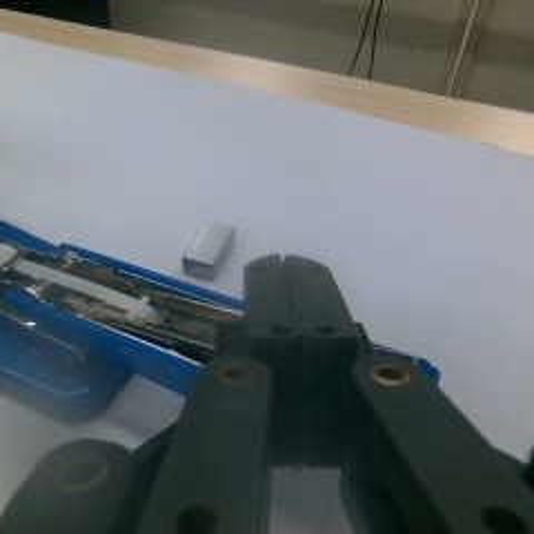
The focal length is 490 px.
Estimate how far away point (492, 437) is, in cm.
13.7
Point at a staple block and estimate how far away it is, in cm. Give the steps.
Position in the image: (208, 248)
Opposite edges: (192, 242), (224, 258)
Apparent size = √((224 - 192)² + (258 - 242)²) = 36 px
Physical size ≈ 1.4 cm
Depth = focal length × physical size / apparent size = 490 × 1.4 / 36 = 19.1 cm
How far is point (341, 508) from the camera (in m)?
0.12
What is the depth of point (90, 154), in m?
0.25
